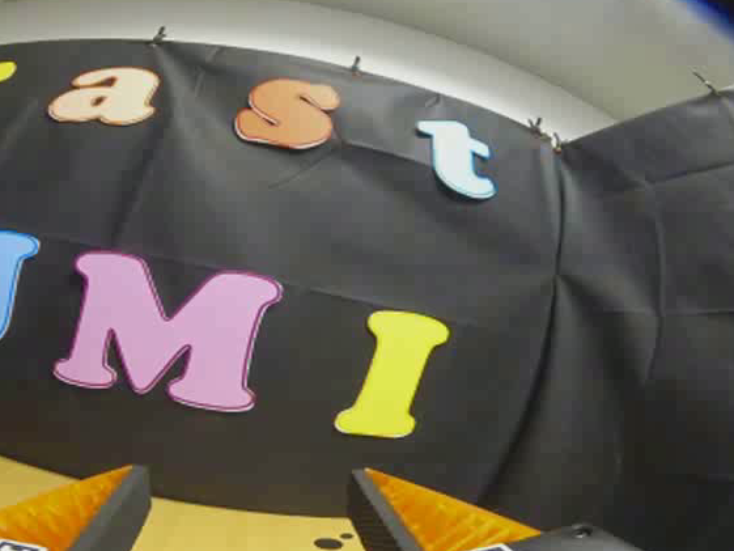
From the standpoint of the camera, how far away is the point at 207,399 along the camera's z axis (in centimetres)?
63.0

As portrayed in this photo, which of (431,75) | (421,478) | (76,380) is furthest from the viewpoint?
(431,75)

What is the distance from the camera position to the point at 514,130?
1.002 metres

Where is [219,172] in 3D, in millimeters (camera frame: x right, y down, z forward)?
(-263, -232, 694)

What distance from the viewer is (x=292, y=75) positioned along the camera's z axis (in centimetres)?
80.3

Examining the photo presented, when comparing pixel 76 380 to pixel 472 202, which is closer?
pixel 76 380

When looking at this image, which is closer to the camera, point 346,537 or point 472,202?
point 346,537

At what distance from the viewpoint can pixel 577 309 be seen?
3.061ft

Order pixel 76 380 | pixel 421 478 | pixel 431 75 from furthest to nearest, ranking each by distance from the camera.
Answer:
pixel 431 75 > pixel 421 478 > pixel 76 380

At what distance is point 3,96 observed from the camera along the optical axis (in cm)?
51.5

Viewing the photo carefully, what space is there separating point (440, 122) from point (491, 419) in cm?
80.1

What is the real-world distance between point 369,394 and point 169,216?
0.537 metres

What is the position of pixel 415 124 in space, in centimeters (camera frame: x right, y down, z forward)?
(14.4, -41.1, 87.8)

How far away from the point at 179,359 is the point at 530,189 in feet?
3.190

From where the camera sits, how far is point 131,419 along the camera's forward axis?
577 millimetres

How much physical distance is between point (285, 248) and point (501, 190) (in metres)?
0.580

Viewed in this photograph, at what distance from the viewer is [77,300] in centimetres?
56.7

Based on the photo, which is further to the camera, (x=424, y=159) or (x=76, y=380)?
(x=424, y=159)

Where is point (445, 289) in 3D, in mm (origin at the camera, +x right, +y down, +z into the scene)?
(168, 29, 827)

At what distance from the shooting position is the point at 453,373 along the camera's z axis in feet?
2.659

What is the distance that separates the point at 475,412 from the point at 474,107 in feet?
2.889

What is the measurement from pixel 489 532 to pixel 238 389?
64.5cm

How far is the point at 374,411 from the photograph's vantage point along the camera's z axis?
741 mm
